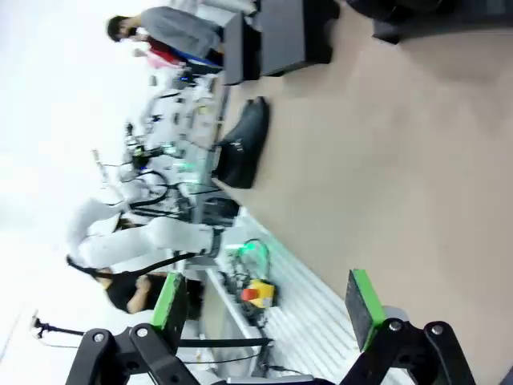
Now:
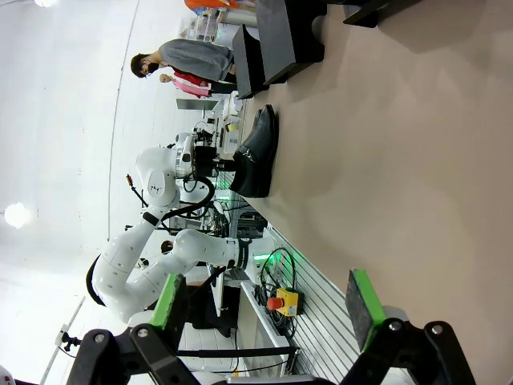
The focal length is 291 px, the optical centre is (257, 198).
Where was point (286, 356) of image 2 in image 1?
[259, 348]
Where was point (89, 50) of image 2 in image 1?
[66, 18]
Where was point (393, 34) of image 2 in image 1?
[415, 55]
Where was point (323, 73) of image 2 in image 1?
[329, 76]
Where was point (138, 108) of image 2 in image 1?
[108, 82]
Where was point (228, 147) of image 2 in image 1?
[199, 129]
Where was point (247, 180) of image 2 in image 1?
[235, 170]
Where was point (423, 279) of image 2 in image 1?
[424, 285]
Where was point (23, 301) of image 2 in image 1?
out of view
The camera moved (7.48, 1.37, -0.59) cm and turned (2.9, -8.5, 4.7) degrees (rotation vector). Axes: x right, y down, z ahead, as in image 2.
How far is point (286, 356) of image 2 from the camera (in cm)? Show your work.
Same point in image 1: (259, 348)
Lens distortion: too large to triangulate
Depth ≈ 82.8 cm
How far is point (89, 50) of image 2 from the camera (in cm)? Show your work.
Same point in image 1: (66, 18)
Lens distortion: too large to triangulate
Depth ≈ 439.1 cm
